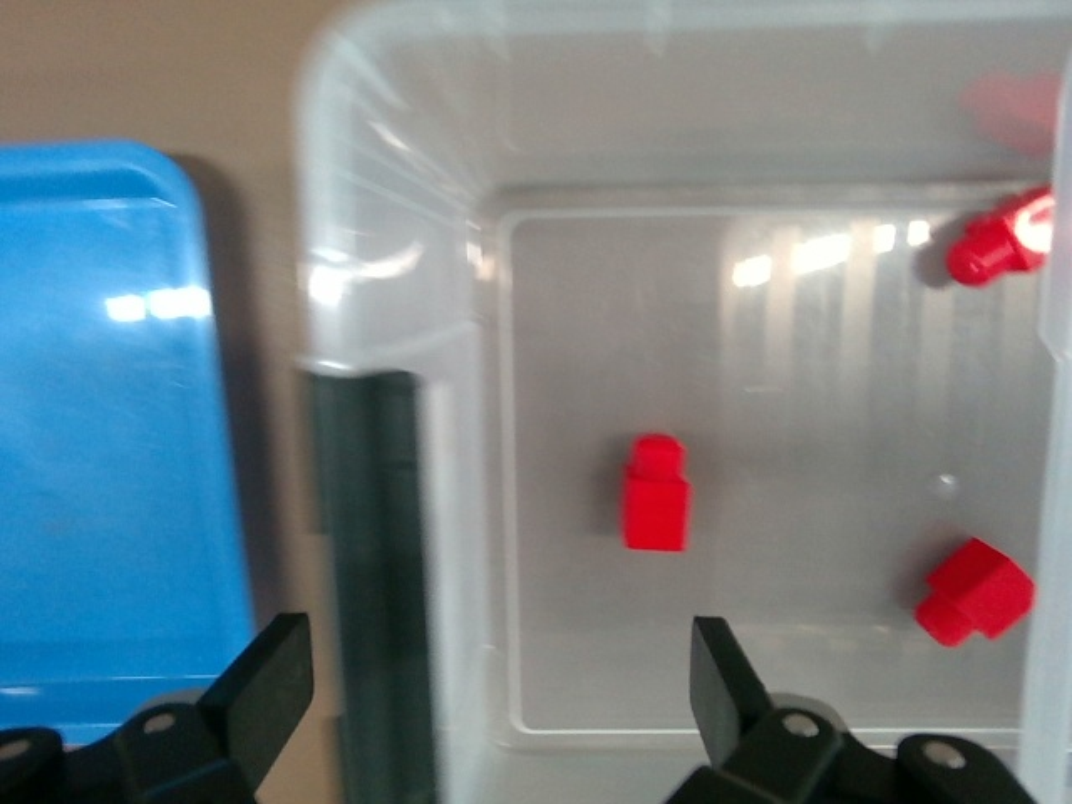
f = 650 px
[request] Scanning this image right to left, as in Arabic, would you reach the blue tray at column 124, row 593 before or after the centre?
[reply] After.
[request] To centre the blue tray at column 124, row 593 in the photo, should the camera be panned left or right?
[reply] Left.
